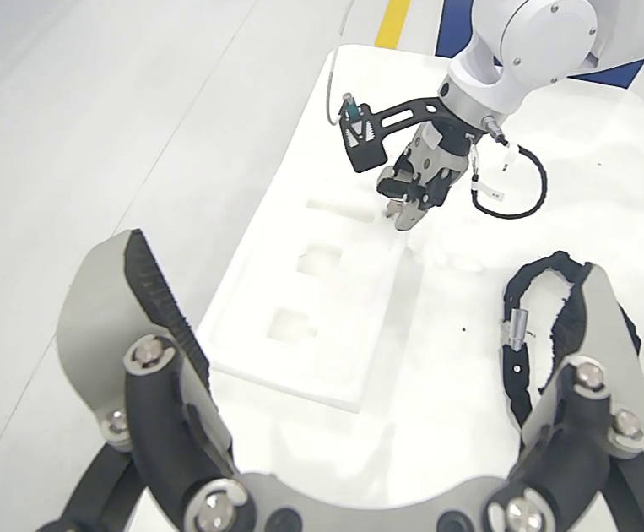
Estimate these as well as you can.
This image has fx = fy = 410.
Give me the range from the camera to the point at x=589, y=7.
About 0.271 m from the camera.
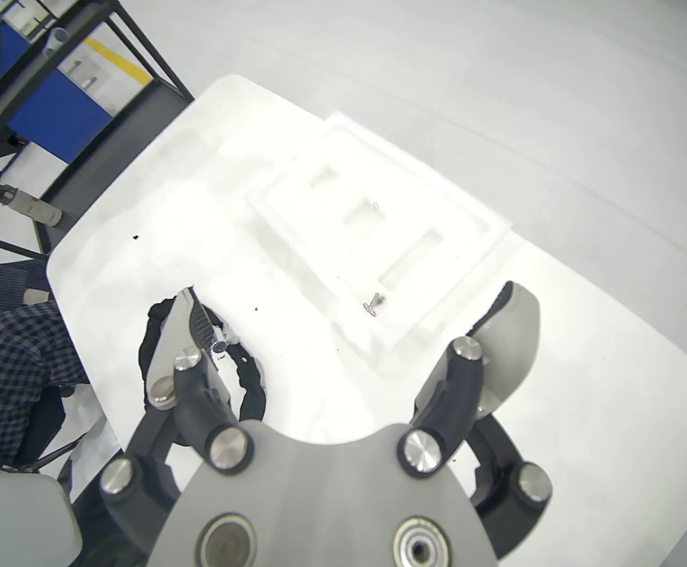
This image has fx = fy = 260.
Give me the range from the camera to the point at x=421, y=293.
About 0.300 m from the camera.
